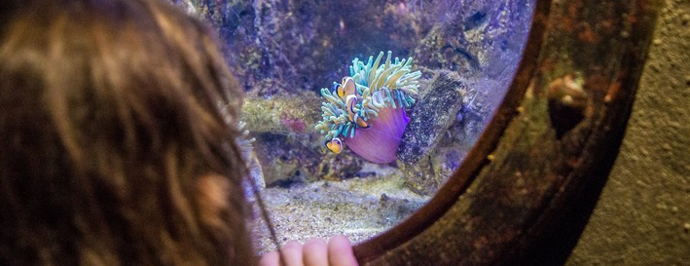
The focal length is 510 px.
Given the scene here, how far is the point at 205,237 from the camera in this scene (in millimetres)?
538

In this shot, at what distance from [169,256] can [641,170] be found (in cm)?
68

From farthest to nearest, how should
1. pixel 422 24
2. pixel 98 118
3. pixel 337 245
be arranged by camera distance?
pixel 422 24 > pixel 337 245 > pixel 98 118

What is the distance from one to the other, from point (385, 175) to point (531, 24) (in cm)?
367

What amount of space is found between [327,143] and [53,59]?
10.2 feet

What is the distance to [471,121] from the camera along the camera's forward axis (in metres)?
3.10

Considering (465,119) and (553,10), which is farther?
(465,119)

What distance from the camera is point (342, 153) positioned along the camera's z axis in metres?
4.26

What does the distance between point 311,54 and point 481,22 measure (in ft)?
5.49

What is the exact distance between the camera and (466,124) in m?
3.13

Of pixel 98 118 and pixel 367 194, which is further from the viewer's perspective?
pixel 367 194

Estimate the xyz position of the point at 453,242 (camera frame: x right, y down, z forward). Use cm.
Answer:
(18, 19, 87)

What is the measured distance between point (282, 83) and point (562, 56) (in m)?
4.12

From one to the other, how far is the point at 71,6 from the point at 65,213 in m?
0.19

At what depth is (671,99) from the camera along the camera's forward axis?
741mm

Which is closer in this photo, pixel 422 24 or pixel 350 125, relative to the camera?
pixel 350 125

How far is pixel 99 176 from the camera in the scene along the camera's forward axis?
0.47 metres

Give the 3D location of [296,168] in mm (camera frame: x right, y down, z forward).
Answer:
(-410, 295, 4305)

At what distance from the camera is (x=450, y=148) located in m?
3.21

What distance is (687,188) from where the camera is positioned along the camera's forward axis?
2.48 feet

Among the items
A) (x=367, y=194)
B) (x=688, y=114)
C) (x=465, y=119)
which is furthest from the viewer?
(x=367, y=194)

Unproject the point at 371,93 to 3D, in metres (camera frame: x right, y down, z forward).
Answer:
(0.17, -0.26, 3.38)

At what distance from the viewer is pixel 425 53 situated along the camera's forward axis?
435cm
